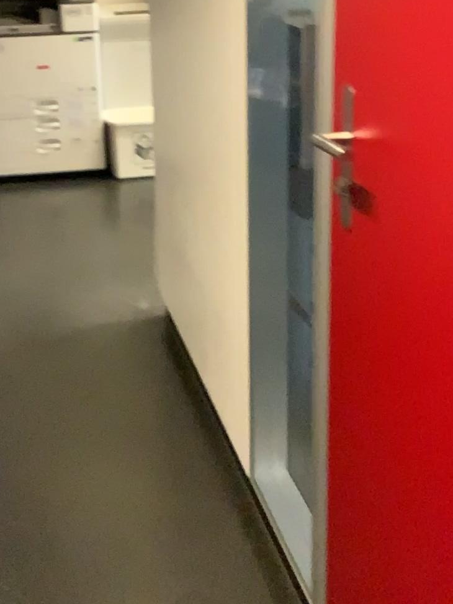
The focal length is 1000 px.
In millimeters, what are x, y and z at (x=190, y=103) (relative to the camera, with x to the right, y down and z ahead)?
(-103, -564, 2788)

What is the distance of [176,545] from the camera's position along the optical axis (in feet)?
7.68

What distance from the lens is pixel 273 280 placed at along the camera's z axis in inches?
90.0

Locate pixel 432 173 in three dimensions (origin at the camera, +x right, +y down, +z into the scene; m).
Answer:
(0.26, -0.16, 1.25)

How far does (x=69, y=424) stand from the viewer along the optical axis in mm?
2832

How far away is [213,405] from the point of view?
276 centimetres

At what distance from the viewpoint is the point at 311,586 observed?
210 cm

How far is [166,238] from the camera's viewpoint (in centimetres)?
331

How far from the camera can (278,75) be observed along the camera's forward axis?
2084 millimetres

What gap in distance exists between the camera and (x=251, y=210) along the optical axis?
7.40ft

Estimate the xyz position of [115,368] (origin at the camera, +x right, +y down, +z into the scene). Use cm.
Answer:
(-35, 21, 316)

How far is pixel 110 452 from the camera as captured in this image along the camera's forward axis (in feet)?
8.86
